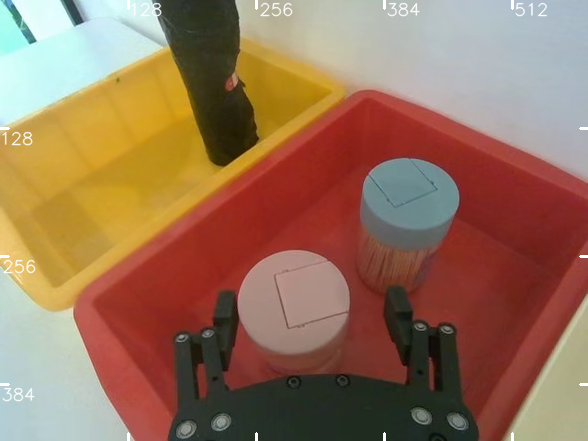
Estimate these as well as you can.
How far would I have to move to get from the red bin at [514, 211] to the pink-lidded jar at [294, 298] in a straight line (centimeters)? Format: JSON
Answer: {"estimate_cm": 16}
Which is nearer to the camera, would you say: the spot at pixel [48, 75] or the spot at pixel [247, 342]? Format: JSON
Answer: {"estimate": "spot at pixel [247, 342]"}
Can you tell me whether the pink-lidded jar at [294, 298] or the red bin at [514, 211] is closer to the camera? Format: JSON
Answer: {"estimate": "pink-lidded jar"}
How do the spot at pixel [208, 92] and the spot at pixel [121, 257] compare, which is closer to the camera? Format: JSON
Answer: {"estimate": "spot at pixel [121, 257]"}
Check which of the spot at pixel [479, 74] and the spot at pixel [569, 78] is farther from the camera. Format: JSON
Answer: {"estimate": "spot at pixel [479, 74]"}
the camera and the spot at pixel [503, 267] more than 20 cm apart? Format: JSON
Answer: {"estimate": true}
